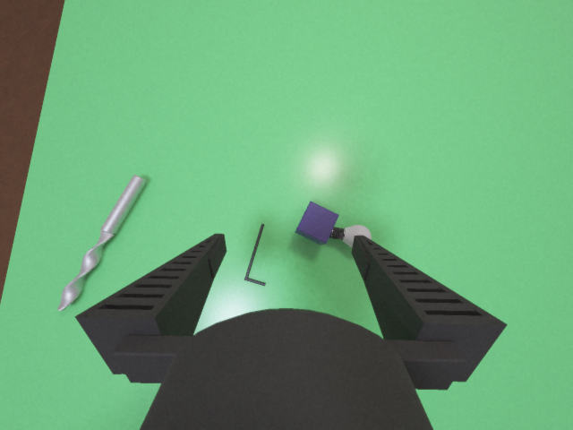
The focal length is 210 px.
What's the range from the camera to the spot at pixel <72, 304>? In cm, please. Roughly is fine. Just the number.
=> 19
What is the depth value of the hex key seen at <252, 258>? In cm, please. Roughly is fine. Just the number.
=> 20
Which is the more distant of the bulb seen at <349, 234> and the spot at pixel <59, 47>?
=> spot at pixel <59, 47>
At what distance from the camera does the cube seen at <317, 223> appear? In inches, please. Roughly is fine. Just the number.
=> 7
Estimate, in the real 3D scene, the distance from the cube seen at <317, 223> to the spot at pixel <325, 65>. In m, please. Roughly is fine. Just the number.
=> 0.19
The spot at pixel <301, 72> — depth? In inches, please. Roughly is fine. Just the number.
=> 9
